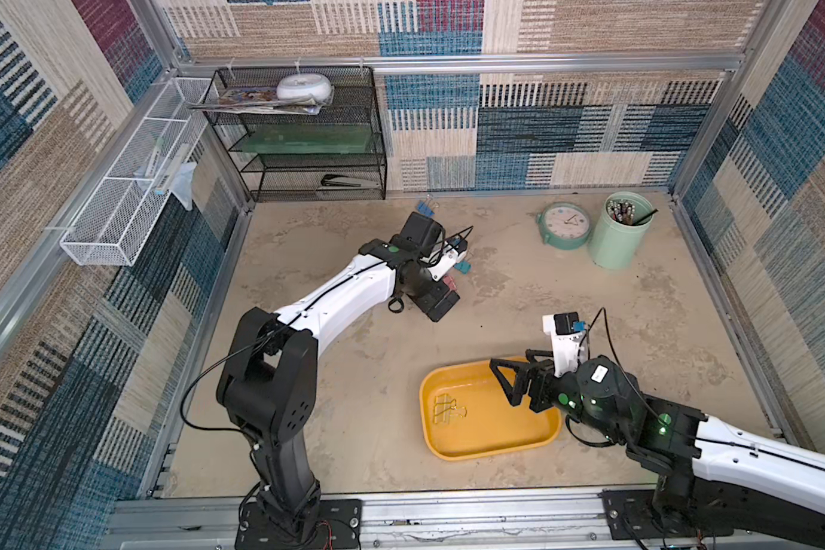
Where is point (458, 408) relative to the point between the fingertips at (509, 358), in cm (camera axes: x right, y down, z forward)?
-8.0, 12.4, 10.8
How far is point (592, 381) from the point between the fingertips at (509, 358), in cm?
20.1
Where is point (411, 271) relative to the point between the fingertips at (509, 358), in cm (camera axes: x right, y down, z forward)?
-15.7, -15.1, -7.6
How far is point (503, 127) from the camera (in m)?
1.119
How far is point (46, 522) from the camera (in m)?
0.644
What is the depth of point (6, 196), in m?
0.589
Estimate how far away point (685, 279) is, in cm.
106.3
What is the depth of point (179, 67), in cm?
93.0
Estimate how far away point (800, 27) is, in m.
0.833
